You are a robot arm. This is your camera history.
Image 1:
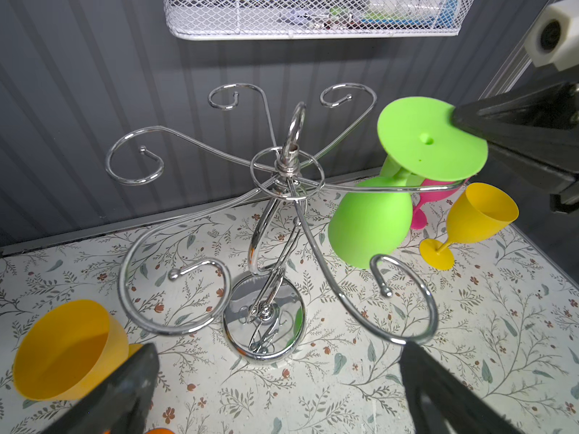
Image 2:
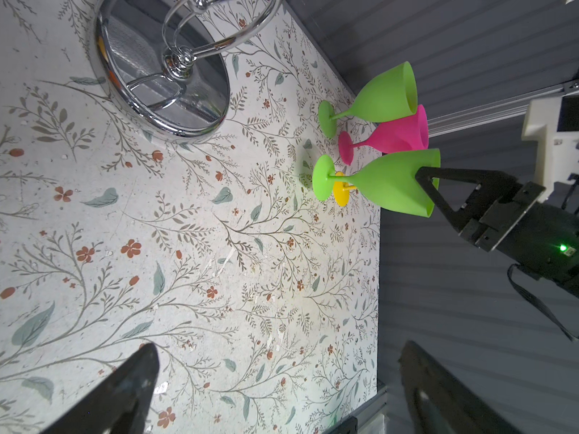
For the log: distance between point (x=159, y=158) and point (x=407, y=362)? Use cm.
It's about 27.0 centimeters.
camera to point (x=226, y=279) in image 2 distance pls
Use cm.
It's about 31.4 centimeters away.
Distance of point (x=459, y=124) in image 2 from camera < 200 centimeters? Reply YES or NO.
YES
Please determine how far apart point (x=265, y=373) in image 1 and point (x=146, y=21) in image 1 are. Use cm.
I get 50.2 centimeters.
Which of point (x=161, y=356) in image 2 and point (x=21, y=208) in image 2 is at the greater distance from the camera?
Point (x=161, y=356) in image 2 sits farther back.
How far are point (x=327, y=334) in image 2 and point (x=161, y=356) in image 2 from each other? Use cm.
Best guess: 33.3 centimeters.
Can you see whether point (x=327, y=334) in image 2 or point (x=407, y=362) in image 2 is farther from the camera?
Point (x=327, y=334) in image 2 sits farther back.
